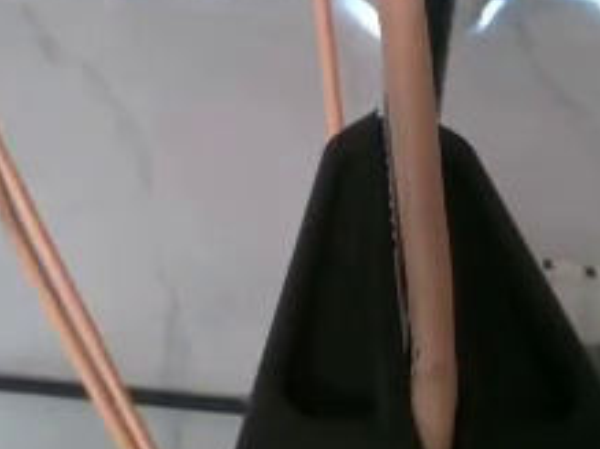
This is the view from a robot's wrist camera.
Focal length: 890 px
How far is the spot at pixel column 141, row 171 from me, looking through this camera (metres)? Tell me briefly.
From the lens, the spot at pixel column 141, row 171 is about 1.26 m away.

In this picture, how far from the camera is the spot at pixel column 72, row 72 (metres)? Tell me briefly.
The spot at pixel column 72, row 72 has a depth from the camera of 1.34 m.

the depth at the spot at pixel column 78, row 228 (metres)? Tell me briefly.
The distance from the camera to the spot at pixel column 78, row 228 is 1.24 m.

